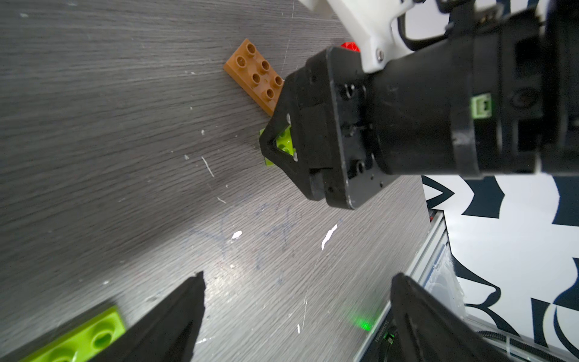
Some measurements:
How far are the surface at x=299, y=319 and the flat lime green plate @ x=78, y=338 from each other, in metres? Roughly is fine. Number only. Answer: 0.16
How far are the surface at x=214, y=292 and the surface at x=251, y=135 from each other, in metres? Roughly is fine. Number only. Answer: 0.12
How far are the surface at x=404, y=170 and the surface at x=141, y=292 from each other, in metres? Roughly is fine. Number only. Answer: 0.16
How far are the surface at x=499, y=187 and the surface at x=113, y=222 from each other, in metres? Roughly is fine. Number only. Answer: 0.57
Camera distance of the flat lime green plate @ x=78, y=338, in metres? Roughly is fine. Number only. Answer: 0.10
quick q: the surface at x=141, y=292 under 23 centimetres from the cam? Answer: yes
